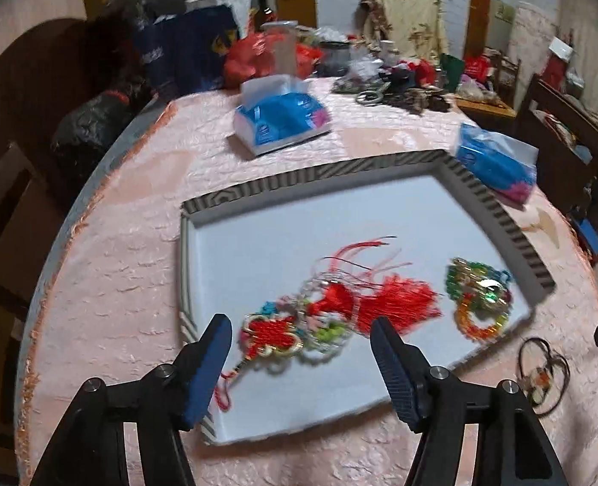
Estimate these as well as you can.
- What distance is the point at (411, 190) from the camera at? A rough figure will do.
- 30 cm
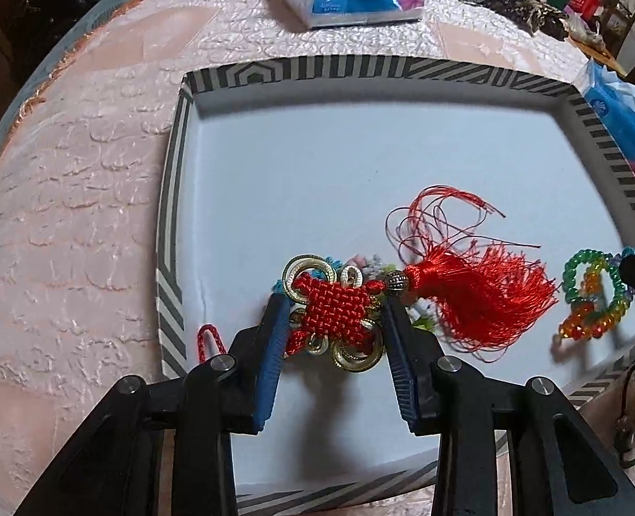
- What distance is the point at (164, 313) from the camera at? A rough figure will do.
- 11 cm
